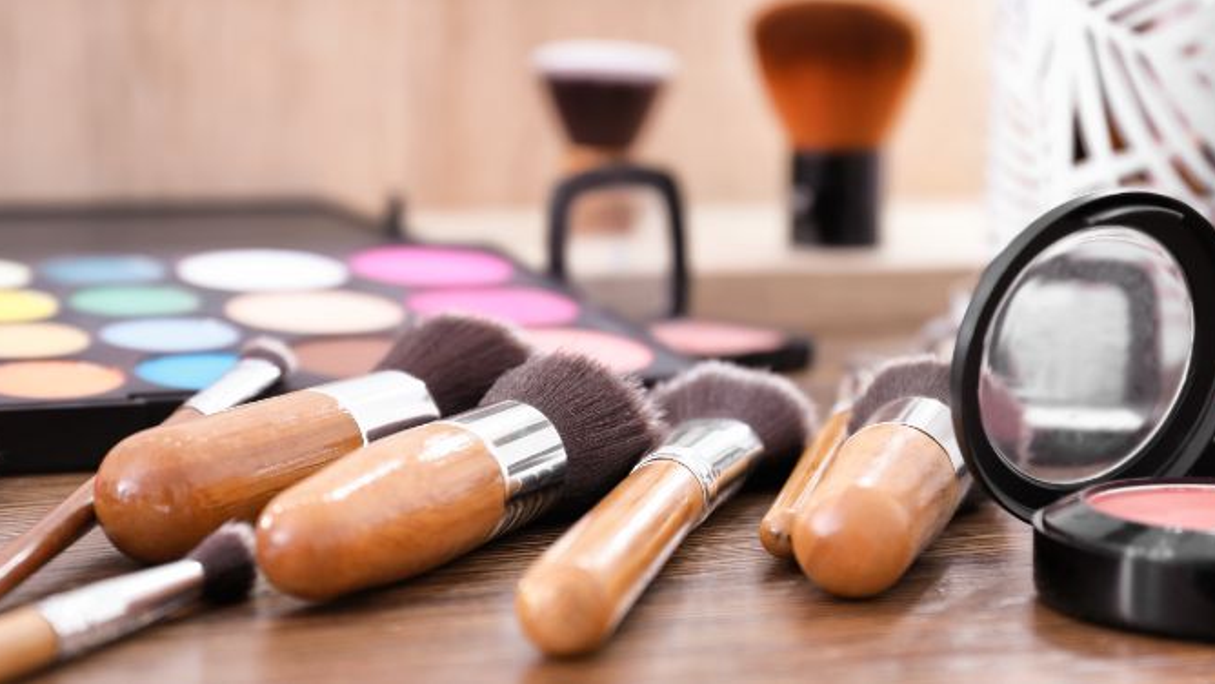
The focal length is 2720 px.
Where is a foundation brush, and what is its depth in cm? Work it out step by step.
Location: (291, 435)
Opposite edges: (99, 519), (521, 337)
Size in the image = sqrt((521 - 99)^2 + (519 - 337)^2) = 460 px
Actual size: about 9.8 cm
Depth = focal length * actual size / size in the image = 2720 * 9.8 / 460 = 57.9 cm
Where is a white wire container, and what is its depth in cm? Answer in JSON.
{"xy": [1159, 91], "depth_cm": 76.1}
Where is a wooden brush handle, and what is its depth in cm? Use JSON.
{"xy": [28, 552], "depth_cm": 55.5}
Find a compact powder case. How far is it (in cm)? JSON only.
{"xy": [1137, 424], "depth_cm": 64.5}
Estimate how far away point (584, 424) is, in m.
0.605
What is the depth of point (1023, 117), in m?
0.792
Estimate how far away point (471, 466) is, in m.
0.568
